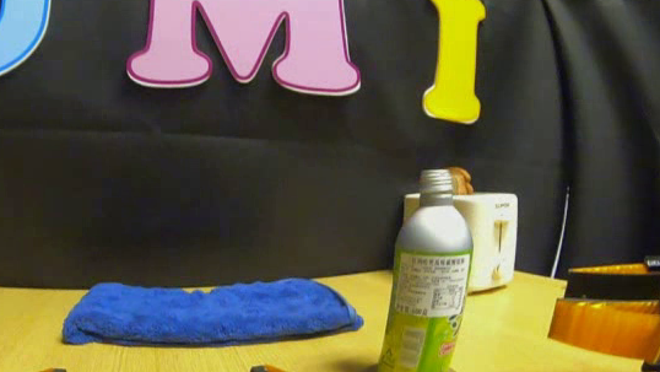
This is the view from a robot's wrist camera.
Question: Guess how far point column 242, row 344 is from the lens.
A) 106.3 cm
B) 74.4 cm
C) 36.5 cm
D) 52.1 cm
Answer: C)

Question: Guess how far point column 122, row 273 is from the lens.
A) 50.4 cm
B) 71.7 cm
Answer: A)

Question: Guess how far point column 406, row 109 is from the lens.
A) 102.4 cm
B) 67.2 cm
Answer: B)

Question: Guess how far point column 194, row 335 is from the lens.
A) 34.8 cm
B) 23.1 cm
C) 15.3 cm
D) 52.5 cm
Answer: A)

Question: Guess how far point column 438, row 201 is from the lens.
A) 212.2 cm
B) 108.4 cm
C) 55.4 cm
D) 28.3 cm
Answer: D)

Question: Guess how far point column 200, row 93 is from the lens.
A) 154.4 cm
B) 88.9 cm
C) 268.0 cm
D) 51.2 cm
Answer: D)

